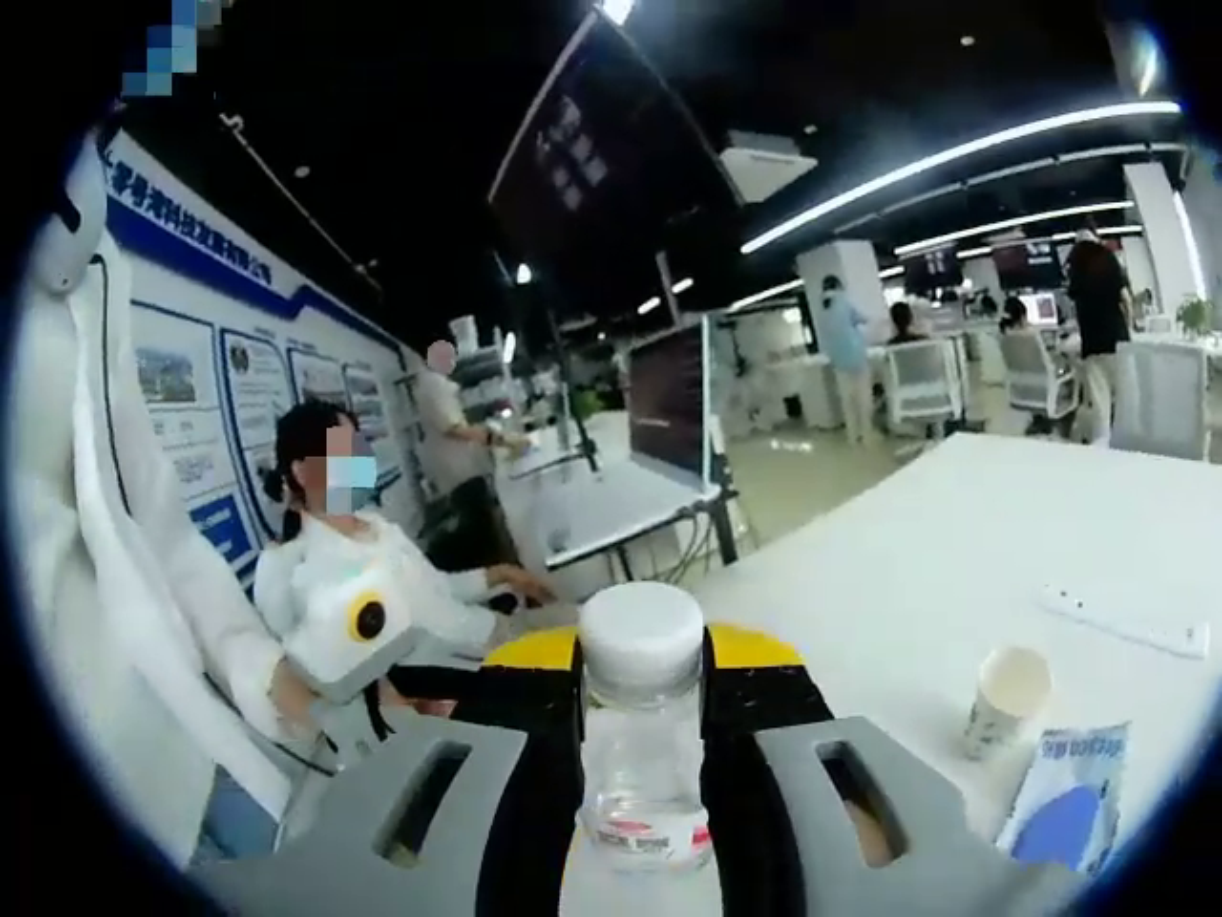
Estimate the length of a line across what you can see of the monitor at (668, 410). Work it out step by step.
Real span: about 23.2 cm
Edge pixels: (668, 331), (668, 470)
Span in pixels = 470 - 331 = 139 px
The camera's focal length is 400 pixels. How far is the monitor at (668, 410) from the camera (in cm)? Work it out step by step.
Depth = focal length * real span / span in pixels = 400 * 23.2 / 139 = 66.8 cm
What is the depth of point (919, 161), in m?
2.52
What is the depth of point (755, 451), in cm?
415.2
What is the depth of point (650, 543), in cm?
224.9
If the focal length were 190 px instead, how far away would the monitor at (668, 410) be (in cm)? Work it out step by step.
Depth = focal length * real span / span in pixels = 190 * 23.2 / 139 = 31.7 cm
